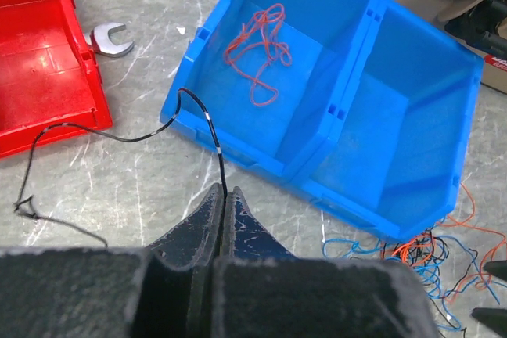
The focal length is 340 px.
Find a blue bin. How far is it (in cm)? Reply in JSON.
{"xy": [357, 138], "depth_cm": 45.8}
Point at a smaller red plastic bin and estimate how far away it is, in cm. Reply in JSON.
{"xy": [12, 60], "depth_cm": 35.9}
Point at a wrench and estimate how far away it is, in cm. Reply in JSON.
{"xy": [97, 38], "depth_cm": 38.8}
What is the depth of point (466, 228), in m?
0.473
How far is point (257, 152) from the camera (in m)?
0.356
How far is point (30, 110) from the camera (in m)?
0.352
